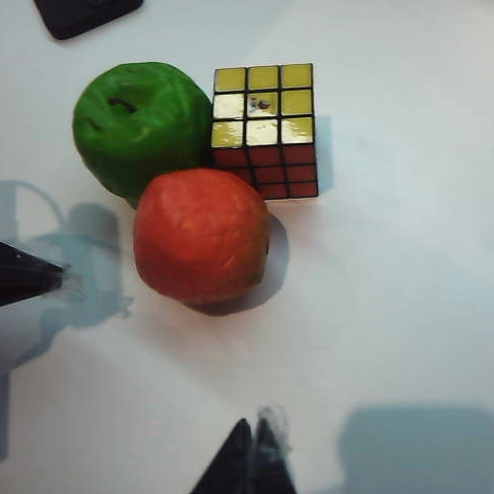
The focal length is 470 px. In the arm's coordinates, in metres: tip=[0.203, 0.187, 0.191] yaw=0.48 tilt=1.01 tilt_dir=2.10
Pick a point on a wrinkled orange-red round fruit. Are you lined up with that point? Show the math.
Wrinkled orange-red round fruit: at (201, 235)
Going straight down, the gripper lands at: (305, 459)
Offset right in the picture ≈ -0.045 m
Offset up in the picture ≈ 0.089 m
Picture right, in the arm's axes = (cos(yaw), sin(yaw)) = (cos(0.48), sin(0.48)) = (0.887, 0.462)
Picture up, in the arm's axes = (-sin(yaw), cos(yaw)) = (-0.462, 0.887)
Move = offset right × picture right + offset up × picture up = -0.045 × (0.887, 0.462) + 0.089 × (-0.462, 0.887) = (-0.081, 0.058) m
New position = tip + move = (0.203, 0.187) + (-0.081, 0.058) = (0.122, 0.245) m
Length of the move = √((-0.081)² + 0.058²) = 0.100 m
Lined up (within 0.02 m)? 0.100 ≥ 0.02, so no
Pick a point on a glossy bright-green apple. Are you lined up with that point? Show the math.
Glossy bright-green apple: at (139, 126)
Going straight down, the gripper lands at: (305, 459)
Offset right in the picture ≈ -0.084 m
Offset up in the picture ≈ 0.152 m
Picture right, in the arm's axes = (cos(yaw), sin(yaw)) = (cos(0.48), sin(0.48)) = (0.887, 0.462)
Picture up, in the arm's axes = (-sin(yaw), cos(yaw)) = (-0.462, 0.887)
Move = offset right × picture right + offset up × picture up = -0.084 × (0.887, 0.462) + 0.152 × (-0.462, 0.887) = (-0.145, 0.096) m
New position = tip + move = (0.203, 0.187) + (-0.145, 0.096) = (0.058, 0.283) m
Length of the move = √((-0.145)² + 0.096²) = 0.174 m
Lined up (within 0.02 m)? 0.174 ≥ 0.02, so no
